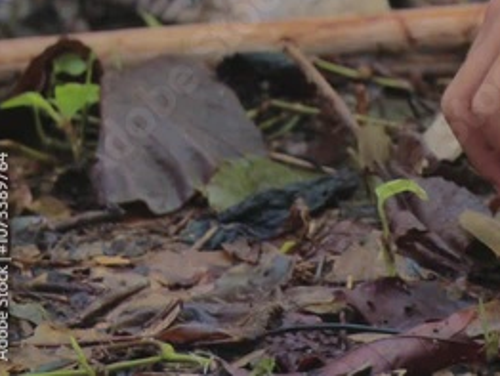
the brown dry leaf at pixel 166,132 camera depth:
1.22 metres.
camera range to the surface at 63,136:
1.26 metres.
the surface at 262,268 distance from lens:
1.09 metres.
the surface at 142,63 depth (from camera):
1.30 metres.
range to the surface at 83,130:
1.24 metres.
